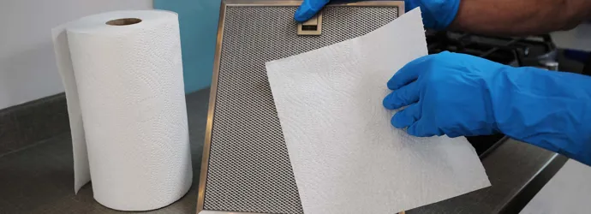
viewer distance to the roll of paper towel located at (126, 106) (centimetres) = 81.6
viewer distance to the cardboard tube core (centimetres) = 86.3
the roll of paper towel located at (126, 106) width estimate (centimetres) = 14.3
